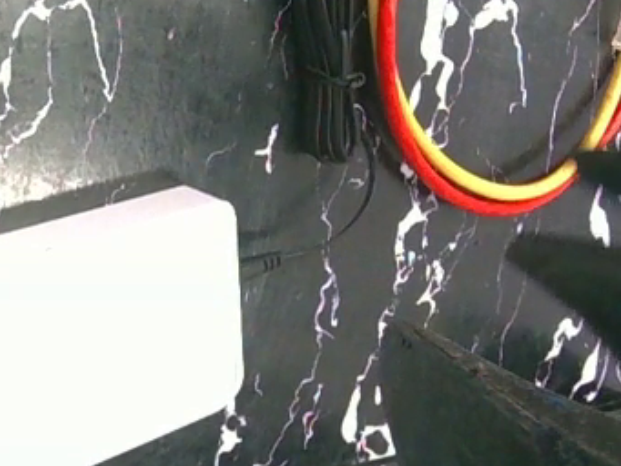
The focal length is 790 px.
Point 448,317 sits 36 cm from the camera.
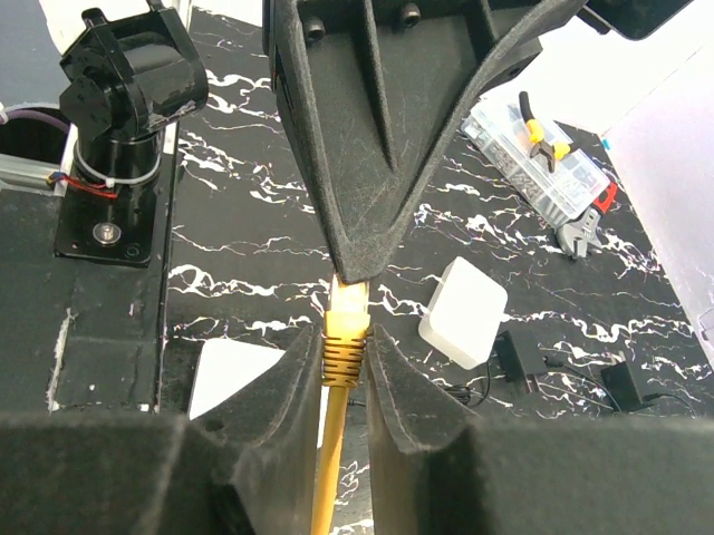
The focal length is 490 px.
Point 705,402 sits 61 cm from the camera.
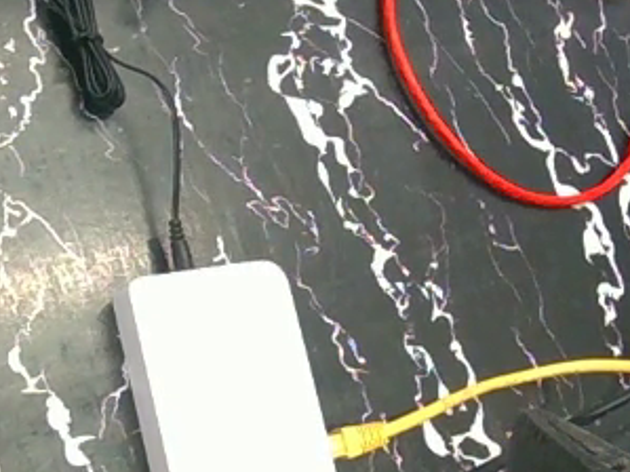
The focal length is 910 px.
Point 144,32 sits 41 cm from the camera.
